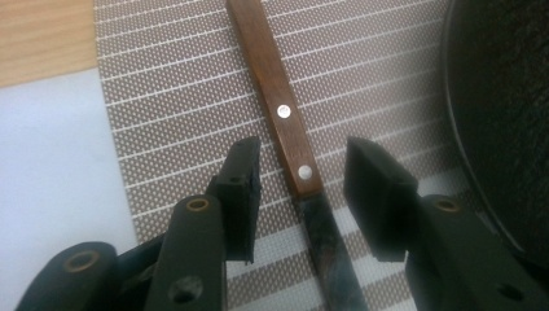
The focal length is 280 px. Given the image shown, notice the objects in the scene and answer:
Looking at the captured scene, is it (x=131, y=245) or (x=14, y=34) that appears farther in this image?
(x=14, y=34)

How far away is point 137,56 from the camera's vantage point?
0.435 feet

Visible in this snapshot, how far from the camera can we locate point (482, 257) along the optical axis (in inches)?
2.17

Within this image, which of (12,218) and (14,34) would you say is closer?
(12,218)

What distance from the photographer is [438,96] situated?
0.14 metres

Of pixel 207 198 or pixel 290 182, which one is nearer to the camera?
pixel 207 198

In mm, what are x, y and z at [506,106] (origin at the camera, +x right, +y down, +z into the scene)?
(106, -22, 127)

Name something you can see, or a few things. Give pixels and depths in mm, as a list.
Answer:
- knife (285, 117): 124 mm

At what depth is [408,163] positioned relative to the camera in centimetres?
13.2

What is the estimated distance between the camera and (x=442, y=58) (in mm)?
117

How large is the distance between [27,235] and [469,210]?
0.16 metres

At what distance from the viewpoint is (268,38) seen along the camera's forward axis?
130mm

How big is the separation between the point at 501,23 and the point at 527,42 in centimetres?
1.6

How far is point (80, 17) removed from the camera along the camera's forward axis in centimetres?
14.1

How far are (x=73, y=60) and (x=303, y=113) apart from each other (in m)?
0.11

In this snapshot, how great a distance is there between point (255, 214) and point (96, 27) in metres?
0.13

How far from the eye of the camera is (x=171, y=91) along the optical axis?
5.12 inches

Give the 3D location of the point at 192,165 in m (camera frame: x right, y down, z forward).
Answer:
(-0.036, 0.004, 0.124)
